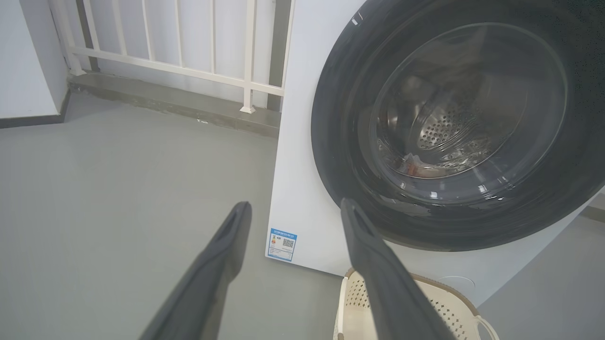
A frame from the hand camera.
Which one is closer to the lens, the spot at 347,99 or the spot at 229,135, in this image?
The spot at 347,99.
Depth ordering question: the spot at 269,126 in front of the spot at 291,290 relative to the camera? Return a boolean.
False
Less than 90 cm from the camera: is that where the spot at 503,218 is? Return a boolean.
True
